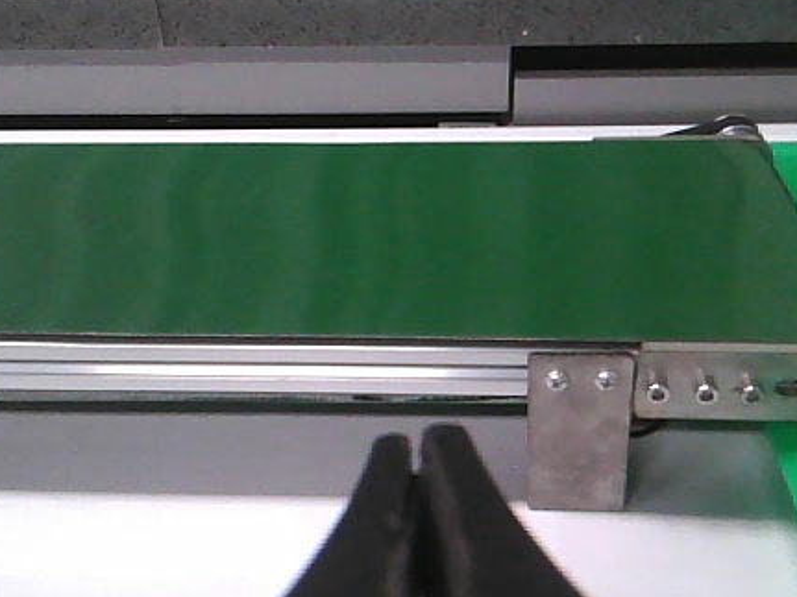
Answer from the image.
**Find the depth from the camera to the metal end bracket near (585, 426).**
~30.1 cm

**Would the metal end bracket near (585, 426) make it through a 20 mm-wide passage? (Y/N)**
N

